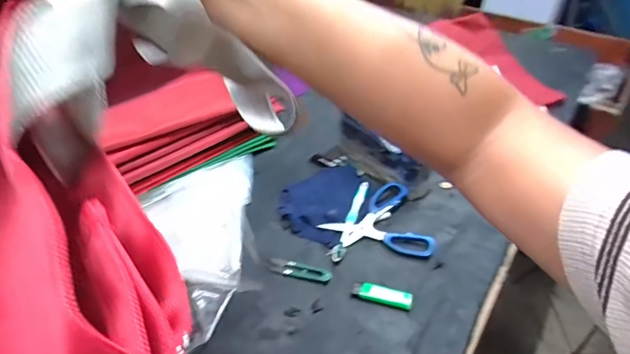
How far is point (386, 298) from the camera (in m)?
0.531
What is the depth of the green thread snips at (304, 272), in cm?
57.9
